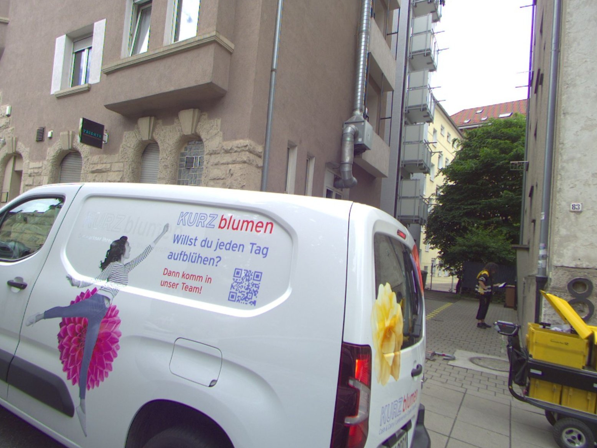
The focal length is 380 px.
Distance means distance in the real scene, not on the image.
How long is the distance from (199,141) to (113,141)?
298 centimetres

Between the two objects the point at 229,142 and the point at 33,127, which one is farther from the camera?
the point at 33,127

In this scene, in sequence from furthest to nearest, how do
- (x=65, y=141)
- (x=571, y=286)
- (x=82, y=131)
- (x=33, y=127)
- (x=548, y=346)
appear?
(x=33, y=127) → (x=65, y=141) → (x=82, y=131) → (x=571, y=286) → (x=548, y=346)

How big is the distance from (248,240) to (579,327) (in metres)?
3.77

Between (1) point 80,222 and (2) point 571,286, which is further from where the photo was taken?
(2) point 571,286

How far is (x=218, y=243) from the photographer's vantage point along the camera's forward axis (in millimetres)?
1759

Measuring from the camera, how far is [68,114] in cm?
1094

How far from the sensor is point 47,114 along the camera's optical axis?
11.5 m

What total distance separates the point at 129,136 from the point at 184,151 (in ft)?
6.32

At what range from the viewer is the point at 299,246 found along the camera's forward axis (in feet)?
4.90

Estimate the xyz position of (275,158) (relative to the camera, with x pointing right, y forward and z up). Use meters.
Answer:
(-0.53, 8.48, 1.40)

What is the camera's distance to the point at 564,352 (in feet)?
12.8

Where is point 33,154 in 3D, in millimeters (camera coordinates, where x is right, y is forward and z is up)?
(-8561, 11729, 2143)

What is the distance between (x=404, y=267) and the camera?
2064 millimetres

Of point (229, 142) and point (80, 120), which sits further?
point (80, 120)

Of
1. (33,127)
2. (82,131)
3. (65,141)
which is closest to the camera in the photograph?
(82,131)

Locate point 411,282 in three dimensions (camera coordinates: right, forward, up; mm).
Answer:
(627, 2171, -318)

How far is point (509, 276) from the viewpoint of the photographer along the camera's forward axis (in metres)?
18.3

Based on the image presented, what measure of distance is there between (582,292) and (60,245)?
5.66 metres

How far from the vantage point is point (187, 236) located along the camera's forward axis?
77.1 inches

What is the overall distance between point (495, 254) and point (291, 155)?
42.9 feet

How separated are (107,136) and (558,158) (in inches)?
389

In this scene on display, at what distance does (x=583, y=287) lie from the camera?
16.0 ft
